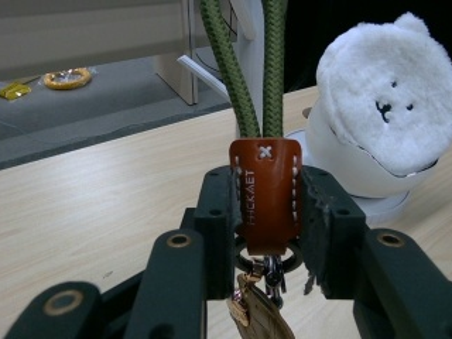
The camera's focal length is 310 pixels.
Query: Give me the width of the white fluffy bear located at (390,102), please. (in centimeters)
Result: 12.9 centimeters.
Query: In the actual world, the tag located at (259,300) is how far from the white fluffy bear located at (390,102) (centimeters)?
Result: 25.2 centimeters.
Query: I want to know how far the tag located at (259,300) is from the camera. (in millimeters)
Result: 94 millimeters.
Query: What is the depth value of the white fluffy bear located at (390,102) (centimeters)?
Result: 28.2 centimeters.
